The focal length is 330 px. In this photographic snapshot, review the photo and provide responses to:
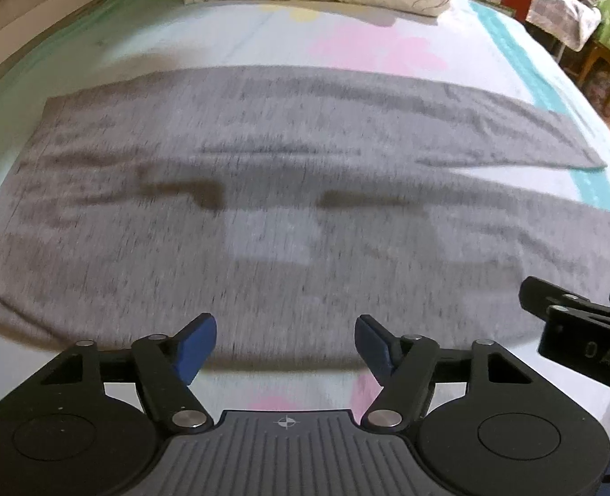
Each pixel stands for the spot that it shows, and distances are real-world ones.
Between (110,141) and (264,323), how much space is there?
260 millimetres

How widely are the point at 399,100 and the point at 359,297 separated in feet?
0.93

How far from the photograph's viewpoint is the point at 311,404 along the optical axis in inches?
7.89

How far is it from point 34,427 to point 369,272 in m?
0.23

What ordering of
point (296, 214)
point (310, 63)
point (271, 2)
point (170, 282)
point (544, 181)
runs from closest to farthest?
point (170, 282), point (296, 214), point (544, 181), point (310, 63), point (271, 2)

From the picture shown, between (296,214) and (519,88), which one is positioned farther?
(519,88)

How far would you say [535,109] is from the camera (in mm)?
437

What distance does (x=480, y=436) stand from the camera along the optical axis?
0.176 feet

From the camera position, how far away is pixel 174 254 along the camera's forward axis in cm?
24.5

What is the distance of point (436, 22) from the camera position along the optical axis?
0.60 meters

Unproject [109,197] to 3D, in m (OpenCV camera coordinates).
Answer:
(-0.178, -0.048, 0.265)

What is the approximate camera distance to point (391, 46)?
49.4cm

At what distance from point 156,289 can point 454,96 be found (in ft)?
1.48

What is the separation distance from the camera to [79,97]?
354mm

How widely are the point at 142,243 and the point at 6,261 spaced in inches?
6.07

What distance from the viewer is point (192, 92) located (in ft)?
1.17

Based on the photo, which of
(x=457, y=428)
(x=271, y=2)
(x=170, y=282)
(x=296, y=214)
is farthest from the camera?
(x=271, y=2)

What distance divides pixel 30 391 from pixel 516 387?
0.12 metres

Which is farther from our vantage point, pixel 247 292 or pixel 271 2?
pixel 271 2

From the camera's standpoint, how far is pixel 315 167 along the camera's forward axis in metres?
0.30

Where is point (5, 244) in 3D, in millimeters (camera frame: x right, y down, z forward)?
(-296, -6, 231)

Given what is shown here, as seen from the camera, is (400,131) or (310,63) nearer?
(400,131)

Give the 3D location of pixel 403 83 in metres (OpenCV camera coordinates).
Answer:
(0.137, -0.225, 0.406)
